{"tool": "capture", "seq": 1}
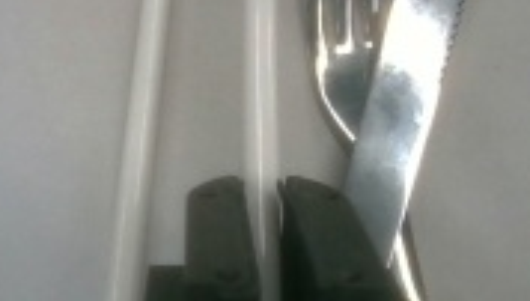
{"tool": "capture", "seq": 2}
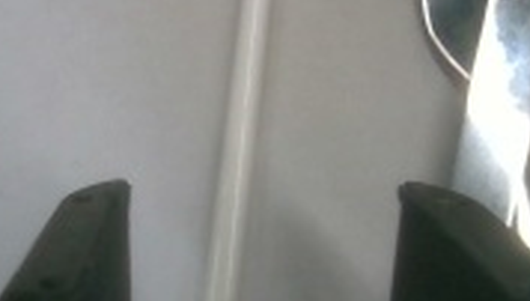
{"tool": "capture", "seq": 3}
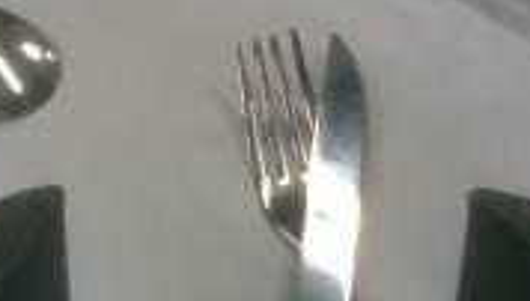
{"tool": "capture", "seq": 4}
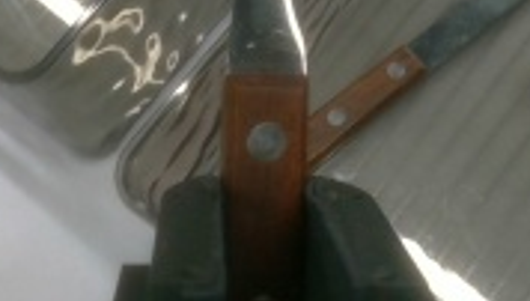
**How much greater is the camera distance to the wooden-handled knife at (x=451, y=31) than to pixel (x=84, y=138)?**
3.3cm

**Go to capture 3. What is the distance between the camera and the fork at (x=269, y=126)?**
19.8cm

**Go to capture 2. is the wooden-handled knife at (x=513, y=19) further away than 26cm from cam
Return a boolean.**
false

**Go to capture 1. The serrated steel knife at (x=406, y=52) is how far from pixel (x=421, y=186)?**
3.0cm

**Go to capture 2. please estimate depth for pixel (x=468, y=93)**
13.8cm

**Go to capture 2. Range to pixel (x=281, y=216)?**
13.9cm

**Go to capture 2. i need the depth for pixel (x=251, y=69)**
14.4cm

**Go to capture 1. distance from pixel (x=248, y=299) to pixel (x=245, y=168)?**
6.7cm

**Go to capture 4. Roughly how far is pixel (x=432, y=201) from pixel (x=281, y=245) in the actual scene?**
15.7cm

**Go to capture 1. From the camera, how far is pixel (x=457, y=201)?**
15.0cm

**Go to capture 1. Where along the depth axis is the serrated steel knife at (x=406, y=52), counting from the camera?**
14.4cm

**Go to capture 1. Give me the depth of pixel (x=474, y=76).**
15.4cm

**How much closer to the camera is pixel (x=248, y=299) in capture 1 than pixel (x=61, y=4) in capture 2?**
7.0cm

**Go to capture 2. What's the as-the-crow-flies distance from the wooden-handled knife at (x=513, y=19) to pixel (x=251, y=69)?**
5.5cm

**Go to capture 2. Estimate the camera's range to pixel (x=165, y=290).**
13.5cm

